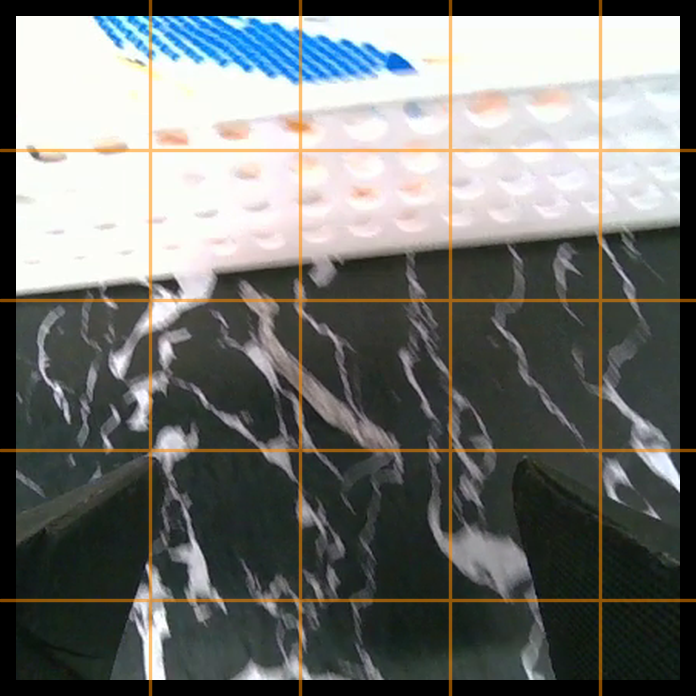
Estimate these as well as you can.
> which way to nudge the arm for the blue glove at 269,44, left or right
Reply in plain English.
From the hand's current position, the blue glove at 269,44 is to the left.
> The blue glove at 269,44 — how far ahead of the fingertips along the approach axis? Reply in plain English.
Projected onto the approach axis, the distance from the fingertips to the blue glove at 269,44 comes to 113 millimetres.
